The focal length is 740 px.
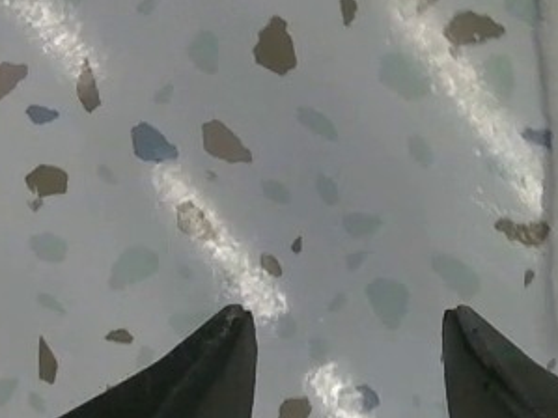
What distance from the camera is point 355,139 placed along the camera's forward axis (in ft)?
0.86

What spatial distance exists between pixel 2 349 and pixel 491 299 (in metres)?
0.19

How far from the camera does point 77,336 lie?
0.941ft

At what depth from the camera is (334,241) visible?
268 millimetres

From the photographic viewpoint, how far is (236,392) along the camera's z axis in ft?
0.43

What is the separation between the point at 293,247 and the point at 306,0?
8.7 cm

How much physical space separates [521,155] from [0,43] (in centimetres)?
19.1

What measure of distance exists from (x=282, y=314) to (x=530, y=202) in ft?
0.33

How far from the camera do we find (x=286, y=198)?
0.881 ft

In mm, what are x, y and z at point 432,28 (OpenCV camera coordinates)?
(53, -63, 254)

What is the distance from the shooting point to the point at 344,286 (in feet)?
0.89

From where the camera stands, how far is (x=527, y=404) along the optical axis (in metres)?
0.09

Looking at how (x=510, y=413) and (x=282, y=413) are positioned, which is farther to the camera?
(x=282, y=413)

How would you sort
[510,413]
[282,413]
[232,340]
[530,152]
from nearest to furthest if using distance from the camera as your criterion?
1. [510,413]
2. [232,340]
3. [530,152]
4. [282,413]

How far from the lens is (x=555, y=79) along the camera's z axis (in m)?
0.24

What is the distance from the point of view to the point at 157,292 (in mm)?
280

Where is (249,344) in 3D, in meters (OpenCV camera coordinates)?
(-0.006, 0.027, 0.150)

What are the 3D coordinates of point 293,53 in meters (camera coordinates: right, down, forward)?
(0.006, -0.055, 0.262)

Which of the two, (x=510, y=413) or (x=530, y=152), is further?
(x=530, y=152)

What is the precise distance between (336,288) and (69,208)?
10.3 cm

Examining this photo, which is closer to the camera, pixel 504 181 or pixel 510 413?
pixel 510 413

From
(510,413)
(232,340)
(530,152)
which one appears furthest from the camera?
(530,152)
